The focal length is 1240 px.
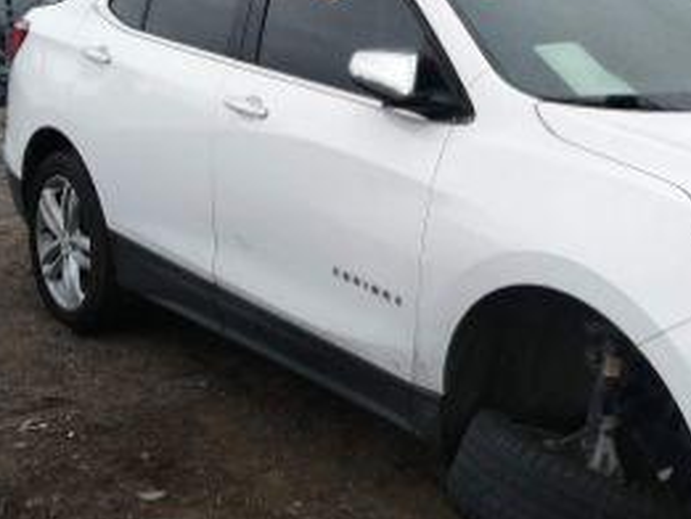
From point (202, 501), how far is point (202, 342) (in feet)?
4.44

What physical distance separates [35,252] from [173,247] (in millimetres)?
1204

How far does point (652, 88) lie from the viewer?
10.9 feet

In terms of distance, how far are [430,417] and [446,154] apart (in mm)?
692

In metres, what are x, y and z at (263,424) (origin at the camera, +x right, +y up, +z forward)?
(-0.27, -0.55, 4.26)

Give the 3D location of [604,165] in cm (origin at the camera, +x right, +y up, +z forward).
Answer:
(60, 22, 284)

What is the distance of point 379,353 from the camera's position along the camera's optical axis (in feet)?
11.1

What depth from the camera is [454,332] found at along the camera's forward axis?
10.2 ft

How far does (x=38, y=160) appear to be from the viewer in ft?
17.1

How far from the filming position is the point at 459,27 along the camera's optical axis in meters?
3.35

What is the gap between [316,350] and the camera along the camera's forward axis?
12.0 ft

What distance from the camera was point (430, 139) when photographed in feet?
10.6

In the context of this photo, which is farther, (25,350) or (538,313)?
(25,350)

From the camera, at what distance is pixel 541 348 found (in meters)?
3.14

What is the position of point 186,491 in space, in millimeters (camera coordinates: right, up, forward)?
(-464, -686, 3808)

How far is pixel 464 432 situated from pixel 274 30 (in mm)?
1501

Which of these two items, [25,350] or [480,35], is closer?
[480,35]

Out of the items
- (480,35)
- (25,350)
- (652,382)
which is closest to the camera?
(652,382)

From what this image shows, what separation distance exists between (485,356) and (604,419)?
0.39 meters

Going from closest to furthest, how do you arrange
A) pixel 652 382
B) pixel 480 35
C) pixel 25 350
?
pixel 652 382, pixel 480 35, pixel 25 350

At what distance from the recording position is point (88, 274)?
4.92 m

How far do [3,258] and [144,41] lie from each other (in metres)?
2.13
